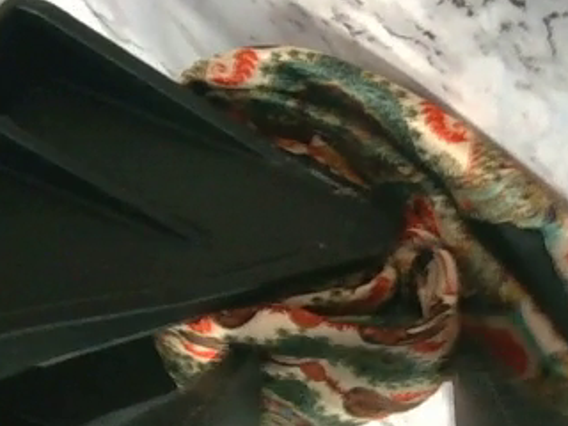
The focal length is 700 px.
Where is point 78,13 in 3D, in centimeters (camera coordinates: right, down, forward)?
(-7.0, -6.9, 25.9)

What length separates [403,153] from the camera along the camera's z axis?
4.93 inches

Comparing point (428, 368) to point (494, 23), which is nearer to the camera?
point (494, 23)

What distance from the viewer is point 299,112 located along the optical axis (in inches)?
5.28

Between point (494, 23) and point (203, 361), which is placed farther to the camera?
point (203, 361)

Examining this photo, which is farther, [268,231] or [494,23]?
[268,231]

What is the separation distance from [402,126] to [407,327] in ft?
0.121

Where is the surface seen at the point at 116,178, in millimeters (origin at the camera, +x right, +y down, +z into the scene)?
(-30, -6, 133)

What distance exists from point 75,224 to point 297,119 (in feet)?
0.145

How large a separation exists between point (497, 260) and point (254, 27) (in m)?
0.077

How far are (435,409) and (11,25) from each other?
0.504 feet

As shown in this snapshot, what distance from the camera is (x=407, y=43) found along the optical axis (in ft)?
0.392

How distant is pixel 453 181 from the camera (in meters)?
0.119

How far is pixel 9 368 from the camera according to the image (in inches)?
4.64

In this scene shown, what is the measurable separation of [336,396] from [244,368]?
0.022m

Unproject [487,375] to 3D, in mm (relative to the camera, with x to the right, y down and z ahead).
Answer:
(33, 27, 110)

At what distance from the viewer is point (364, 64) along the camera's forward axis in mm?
134

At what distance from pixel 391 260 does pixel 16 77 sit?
0.252ft

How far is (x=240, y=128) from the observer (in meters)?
0.137

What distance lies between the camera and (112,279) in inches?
4.82

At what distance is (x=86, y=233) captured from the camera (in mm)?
127
